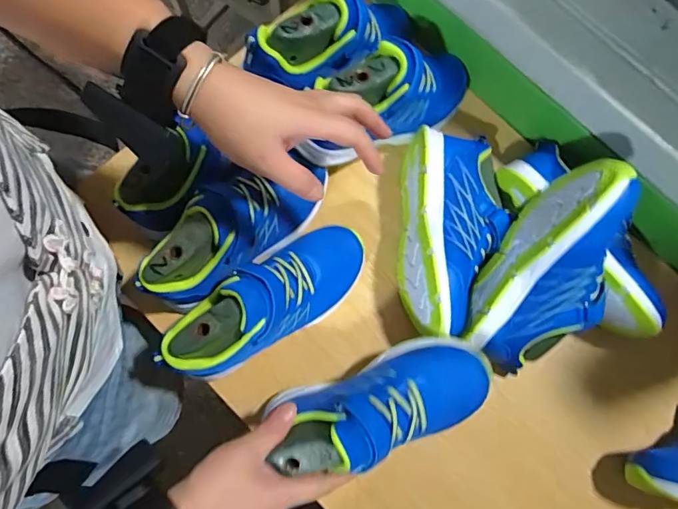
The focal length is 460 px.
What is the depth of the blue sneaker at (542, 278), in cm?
44.5
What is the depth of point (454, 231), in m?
0.456
